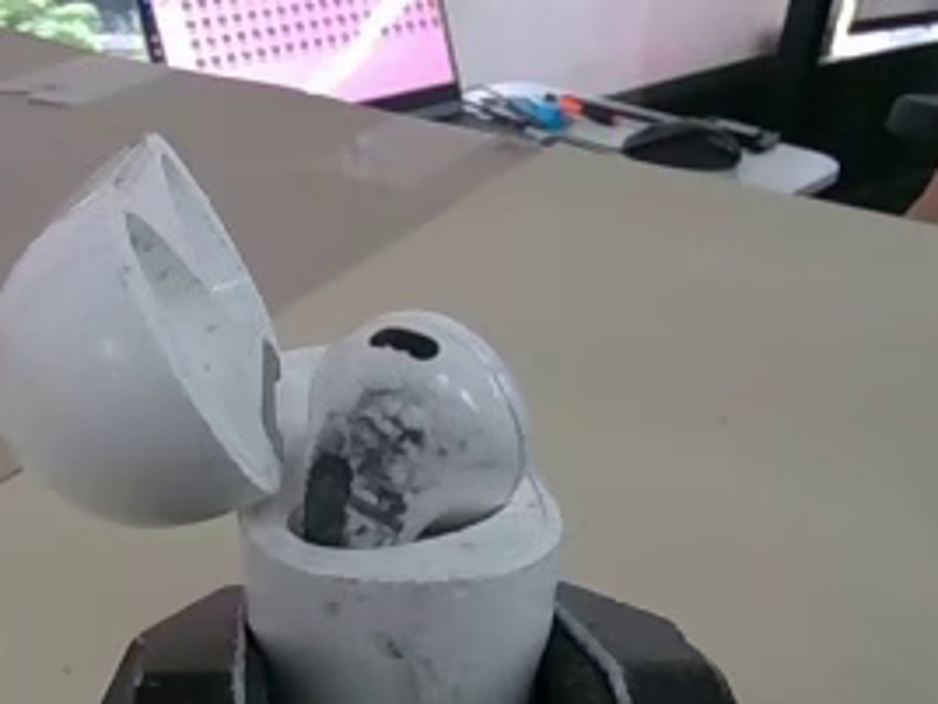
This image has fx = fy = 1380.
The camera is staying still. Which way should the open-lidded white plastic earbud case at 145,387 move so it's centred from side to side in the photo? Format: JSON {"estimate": "right"}
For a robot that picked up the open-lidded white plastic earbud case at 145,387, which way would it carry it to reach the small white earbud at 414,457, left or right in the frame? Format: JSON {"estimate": "right"}
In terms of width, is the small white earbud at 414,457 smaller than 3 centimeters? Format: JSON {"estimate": true}
